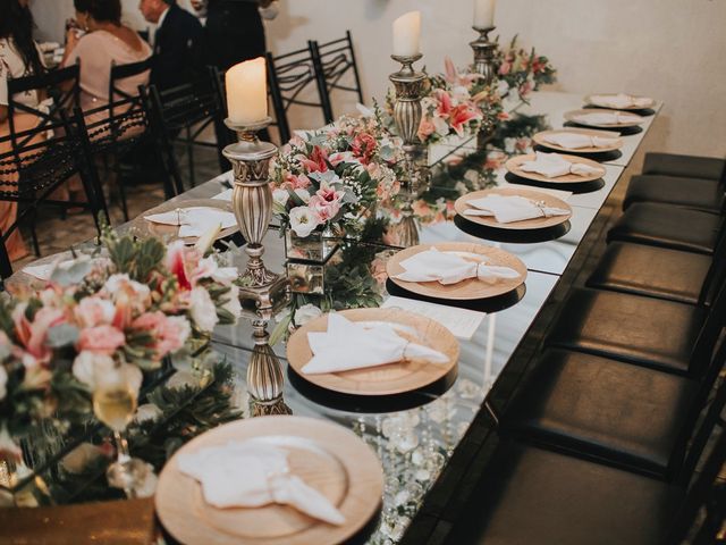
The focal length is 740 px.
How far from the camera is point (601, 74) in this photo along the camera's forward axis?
3.88 meters

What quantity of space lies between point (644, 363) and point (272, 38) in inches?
144

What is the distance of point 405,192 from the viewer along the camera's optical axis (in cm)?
214

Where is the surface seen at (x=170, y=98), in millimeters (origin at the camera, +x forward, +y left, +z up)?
(2547, 665, 602)

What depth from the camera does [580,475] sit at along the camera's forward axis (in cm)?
135

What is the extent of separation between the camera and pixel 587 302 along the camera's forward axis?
2.03 meters

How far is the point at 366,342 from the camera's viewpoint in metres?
1.22

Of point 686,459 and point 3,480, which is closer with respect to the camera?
point 3,480

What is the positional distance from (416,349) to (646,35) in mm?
3168

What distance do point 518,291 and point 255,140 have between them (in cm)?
62

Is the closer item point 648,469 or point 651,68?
point 648,469

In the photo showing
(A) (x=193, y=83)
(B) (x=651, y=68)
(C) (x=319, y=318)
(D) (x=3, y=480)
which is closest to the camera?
(D) (x=3, y=480)

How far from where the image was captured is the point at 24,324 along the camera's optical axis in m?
0.95

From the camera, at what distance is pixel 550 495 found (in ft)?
4.25

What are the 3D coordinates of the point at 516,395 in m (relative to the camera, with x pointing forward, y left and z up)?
(1.62, -0.34, -0.27)

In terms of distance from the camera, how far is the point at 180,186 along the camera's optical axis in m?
2.50

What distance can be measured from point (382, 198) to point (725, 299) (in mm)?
793

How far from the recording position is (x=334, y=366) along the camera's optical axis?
118cm

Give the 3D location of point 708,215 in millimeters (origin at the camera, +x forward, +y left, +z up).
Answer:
(2680, -1256, 208)

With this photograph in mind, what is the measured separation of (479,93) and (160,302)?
175cm

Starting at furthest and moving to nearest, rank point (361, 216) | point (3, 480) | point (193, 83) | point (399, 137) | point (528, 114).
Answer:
point (528, 114)
point (193, 83)
point (399, 137)
point (361, 216)
point (3, 480)

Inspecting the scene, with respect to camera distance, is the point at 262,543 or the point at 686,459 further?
the point at 686,459

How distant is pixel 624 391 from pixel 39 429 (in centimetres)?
118
